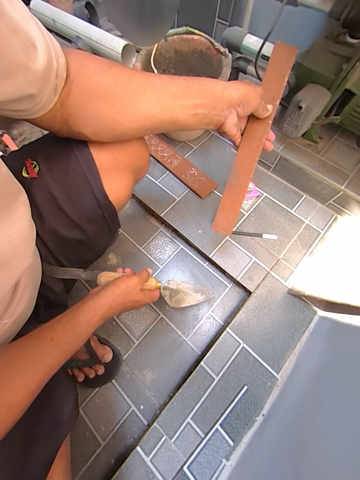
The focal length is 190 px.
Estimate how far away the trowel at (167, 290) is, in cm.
43.2
